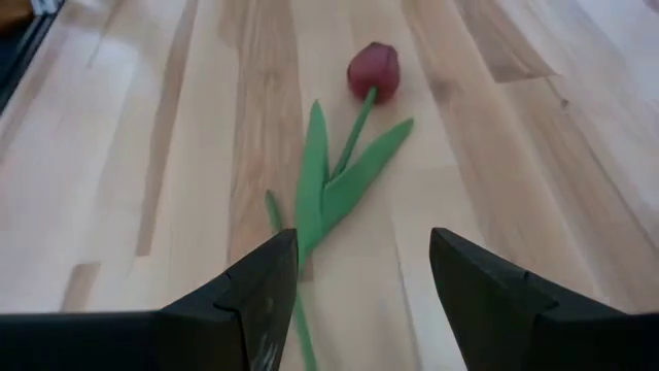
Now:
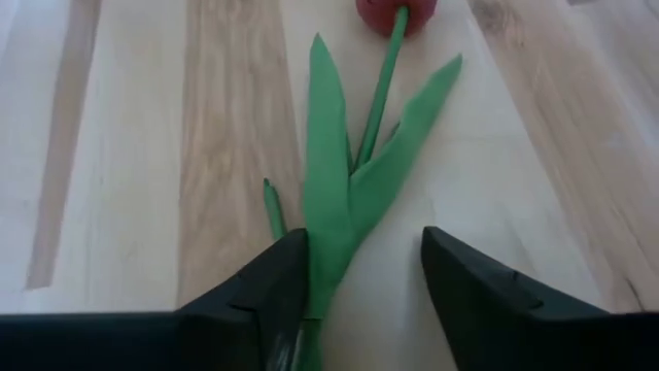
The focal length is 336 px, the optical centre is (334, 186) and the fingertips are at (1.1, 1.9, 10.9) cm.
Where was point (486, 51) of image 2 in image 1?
[436, 113]
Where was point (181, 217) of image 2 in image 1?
[230, 217]
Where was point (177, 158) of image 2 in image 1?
[229, 178]
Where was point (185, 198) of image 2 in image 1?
[233, 204]
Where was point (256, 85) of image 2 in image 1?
[281, 134]
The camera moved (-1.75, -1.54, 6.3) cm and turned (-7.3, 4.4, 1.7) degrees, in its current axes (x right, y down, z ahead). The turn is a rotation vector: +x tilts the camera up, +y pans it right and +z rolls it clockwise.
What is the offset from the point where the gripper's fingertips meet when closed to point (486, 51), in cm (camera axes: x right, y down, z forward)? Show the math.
In image 1: (436, 113)
Lens distortion: small
Without the rotation = (436, 113) rotated by (7.3, -4.4, -1.7) degrees = (409, 66)
Disparity in x = 409 - 486 = -77 px
Pixels from centre = 409 - 334 = 75 px
Depth = (focal length * move right - pixels from centre * move ahead) / disparity = (336 * (-1.75) - 75 * 6.3) / (-77) = (-588 - 472.5) / (-77) = -1060.5 / (-77) = 13.8 cm
Right of the camera = (x - centre x) * depth / focal length = (486 - 334) * 13.8 / 336 = 6.2 cm
Down from the camera = (y - centre y) * depth / focal length = (51 - 186) * 13.8 / 336 = -5.5 cm
From the fingertips = (right, down, depth) - fingertips = (6.2, -5.5, 13.8) - (1.1, 1.9, 10.9) = (5.1, -7.4, 2.9) cm
If I closed now, would that point be between the fingertips? no
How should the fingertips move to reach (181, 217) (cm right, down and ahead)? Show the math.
In image 1: (230, 217)
Lens distortion: small
Without the rotation = (230, 217) rotated by (7.3, -4.4, -1.7) degrees = (202, 178)
Disparity in y = 178 - 217 = -39 px
Pixels from centre = 178 - 186 = -8 px
Depth = (focal length * move down - pixels from centre * move ahead) / disparity = (336 * (-1.54) - (-8) * 6.3) / (-39) = (-517.44 - (-50.4)) / (-39) = -467.04 / (-39) = 12.0 cm
Right of the camera = (x - centre x) * depth / focal length = (181 - 334) * 12.0 / 336 = -5.5 cm
Down from the camera = (y - centre y) * depth / focal length = (217 - 186) * 12.0 / 336 = 1.1 cm
From the fingertips = (right, down, depth) - fingertips = (-5.5, 1.1, 12.0) - (1.1, 1.9, 10.9) = (-6.6, -0.8, 1.1) cm
If I closed now, would that point be between the fingertips? no
